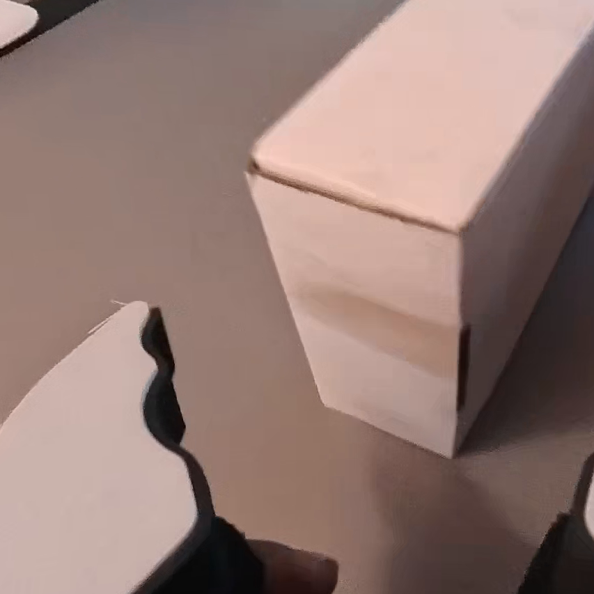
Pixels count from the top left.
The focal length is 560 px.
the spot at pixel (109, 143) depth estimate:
33.0 centimeters.
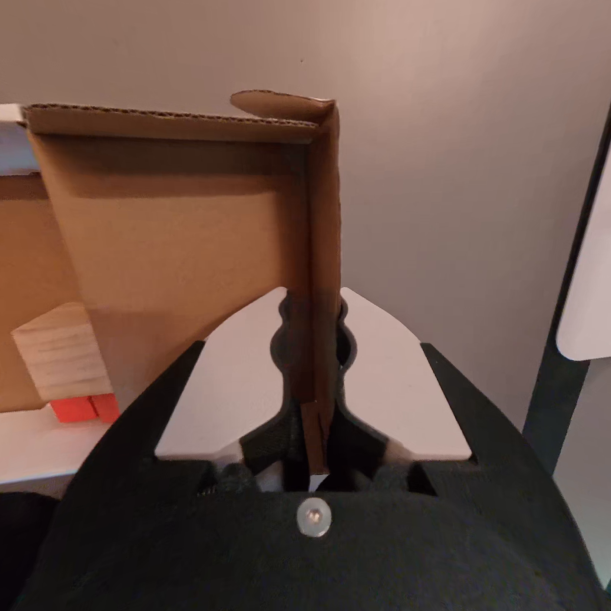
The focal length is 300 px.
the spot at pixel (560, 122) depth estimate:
17.3 centimeters.
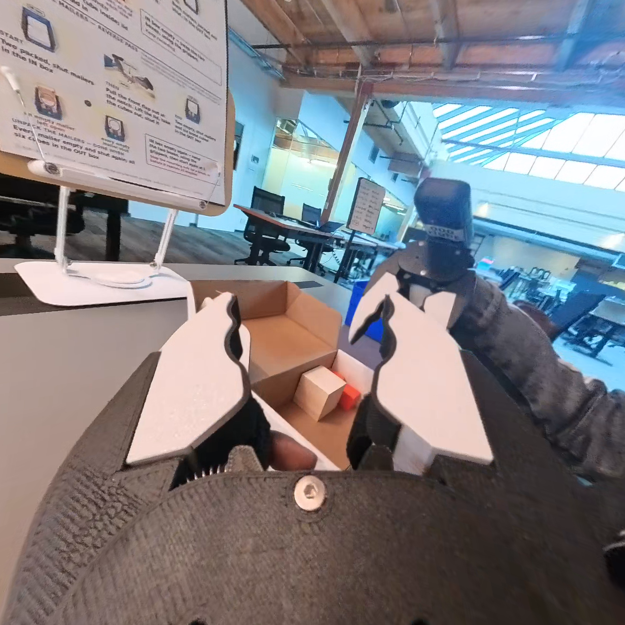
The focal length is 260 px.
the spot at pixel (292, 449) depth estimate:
12.8 centimeters.
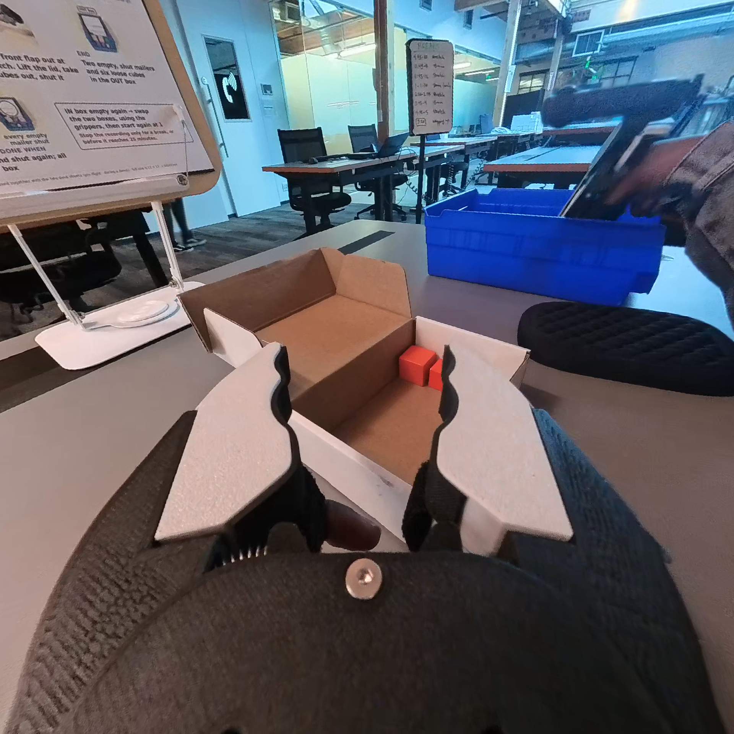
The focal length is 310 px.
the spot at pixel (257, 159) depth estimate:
474.7 centimeters.
